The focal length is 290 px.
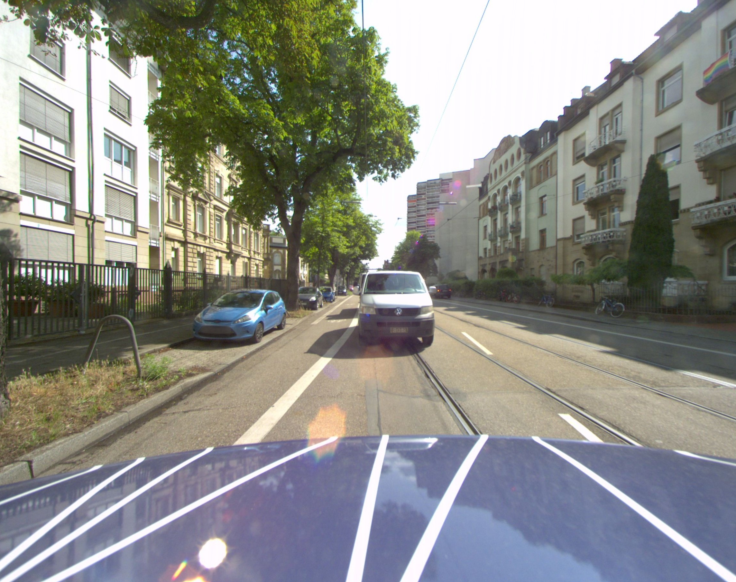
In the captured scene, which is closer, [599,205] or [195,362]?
[195,362]

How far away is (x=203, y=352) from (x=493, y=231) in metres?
40.4

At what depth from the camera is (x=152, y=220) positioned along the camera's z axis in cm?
2032

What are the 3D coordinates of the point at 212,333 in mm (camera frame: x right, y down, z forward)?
(-3898, 1066, 7702)

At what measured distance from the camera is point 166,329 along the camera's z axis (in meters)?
10.5

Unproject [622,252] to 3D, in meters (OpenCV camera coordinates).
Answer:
(17.64, -2.62, 19.11)

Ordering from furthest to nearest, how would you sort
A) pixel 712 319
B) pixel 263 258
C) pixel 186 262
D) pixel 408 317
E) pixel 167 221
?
pixel 263 258
pixel 186 262
pixel 167 221
pixel 712 319
pixel 408 317

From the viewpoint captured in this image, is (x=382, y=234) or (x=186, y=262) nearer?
(x=186, y=262)

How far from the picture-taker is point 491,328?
1074 centimetres

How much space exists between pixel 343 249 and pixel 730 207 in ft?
88.0

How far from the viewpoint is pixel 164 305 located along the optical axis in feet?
39.8

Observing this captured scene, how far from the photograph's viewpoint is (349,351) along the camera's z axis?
24.4 ft

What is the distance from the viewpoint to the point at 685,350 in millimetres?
7242

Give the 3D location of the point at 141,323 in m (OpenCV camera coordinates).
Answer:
(-7.95, 1.13, 10.91)

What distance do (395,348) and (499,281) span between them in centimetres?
2244

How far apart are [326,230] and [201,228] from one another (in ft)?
34.5

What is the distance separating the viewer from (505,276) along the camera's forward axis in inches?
1096

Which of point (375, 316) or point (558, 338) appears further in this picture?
point (558, 338)

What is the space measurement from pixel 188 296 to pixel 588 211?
28.6 m

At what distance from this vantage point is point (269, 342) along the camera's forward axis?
9142 mm

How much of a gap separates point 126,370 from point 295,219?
10.7 m

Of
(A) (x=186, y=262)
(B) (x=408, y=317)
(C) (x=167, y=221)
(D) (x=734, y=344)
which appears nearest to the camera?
(B) (x=408, y=317)

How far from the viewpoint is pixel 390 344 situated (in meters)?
8.07
